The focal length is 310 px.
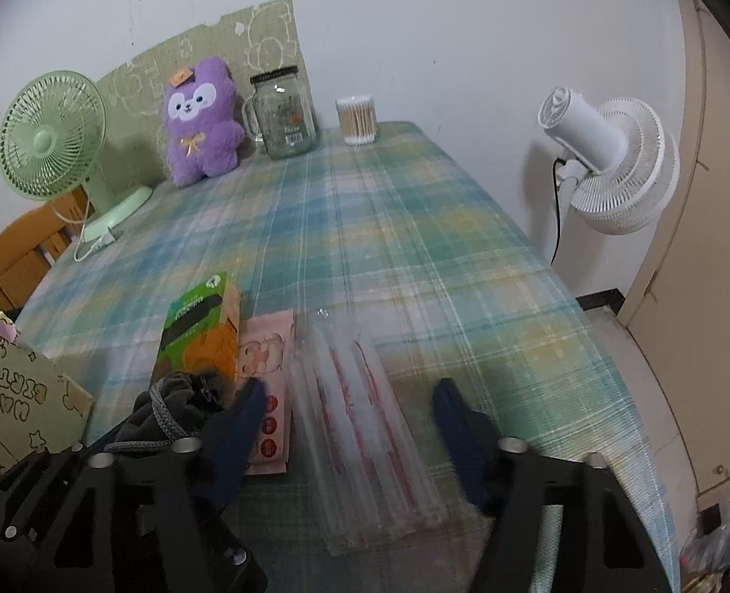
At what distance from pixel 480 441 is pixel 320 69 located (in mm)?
563

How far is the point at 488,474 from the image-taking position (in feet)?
0.217

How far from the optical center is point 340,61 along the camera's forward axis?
41.8cm

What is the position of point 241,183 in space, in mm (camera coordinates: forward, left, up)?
(377, 165, 155)

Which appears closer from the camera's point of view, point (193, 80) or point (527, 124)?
point (193, 80)

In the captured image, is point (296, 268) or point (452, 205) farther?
point (452, 205)

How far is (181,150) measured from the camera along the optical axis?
38.7 cm

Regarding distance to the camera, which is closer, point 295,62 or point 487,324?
point 487,324

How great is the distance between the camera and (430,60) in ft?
1.397

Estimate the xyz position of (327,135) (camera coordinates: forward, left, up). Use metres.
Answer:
(0.479, 0.062, 0.277)

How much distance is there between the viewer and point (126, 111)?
38.6 cm

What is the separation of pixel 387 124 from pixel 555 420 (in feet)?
1.710

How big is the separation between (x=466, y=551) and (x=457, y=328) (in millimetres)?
113

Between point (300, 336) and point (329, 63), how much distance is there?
48.9 centimetres

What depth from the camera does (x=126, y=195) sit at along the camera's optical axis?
439 millimetres

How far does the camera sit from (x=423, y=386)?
0.469ft

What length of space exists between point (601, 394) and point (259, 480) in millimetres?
173

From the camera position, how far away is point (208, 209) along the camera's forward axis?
332 millimetres

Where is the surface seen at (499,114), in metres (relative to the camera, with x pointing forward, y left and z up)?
(0.502, -0.274, 0.365)

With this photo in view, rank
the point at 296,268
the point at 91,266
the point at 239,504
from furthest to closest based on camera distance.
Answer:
1. the point at 91,266
2. the point at 296,268
3. the point at 239,504

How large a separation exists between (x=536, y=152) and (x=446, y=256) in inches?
22.07

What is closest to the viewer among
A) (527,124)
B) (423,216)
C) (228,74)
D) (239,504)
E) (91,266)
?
(239,504)

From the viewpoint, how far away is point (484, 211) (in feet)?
0.812
